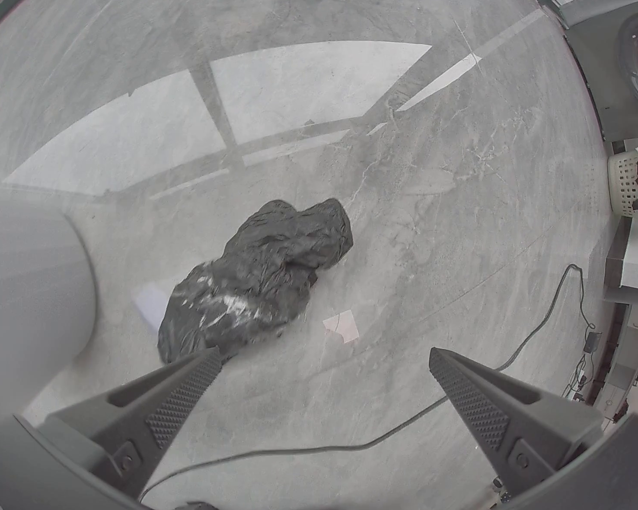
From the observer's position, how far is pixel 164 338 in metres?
0.127

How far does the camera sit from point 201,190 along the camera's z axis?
192 millimetres

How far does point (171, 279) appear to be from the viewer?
0.638 feet

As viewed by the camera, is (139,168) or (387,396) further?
(387,396)

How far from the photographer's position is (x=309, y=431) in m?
0.247

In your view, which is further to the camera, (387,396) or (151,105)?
(387,396)

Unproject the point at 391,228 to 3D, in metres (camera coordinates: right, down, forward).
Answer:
(0.080, -0.029, 0.237)

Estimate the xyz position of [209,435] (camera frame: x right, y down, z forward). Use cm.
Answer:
(-13.7, 23.0, 22.0)

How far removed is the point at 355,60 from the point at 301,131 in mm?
119

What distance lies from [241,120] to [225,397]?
0.971ft

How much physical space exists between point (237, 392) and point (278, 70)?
35.3 centimetres

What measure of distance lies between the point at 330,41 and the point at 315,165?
161 mm

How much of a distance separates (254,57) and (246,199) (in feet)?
0.519

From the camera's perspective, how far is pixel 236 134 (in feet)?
0.627

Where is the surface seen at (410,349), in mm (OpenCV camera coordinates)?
(116, 121, 262)

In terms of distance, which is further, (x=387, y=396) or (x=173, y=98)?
(x=387, y=396)

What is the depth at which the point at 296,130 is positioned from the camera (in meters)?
0.204

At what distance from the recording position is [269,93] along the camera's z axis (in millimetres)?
191

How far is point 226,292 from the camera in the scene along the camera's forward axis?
140 mm

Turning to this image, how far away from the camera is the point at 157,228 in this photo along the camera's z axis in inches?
7.34

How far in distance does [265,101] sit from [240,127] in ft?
0.125
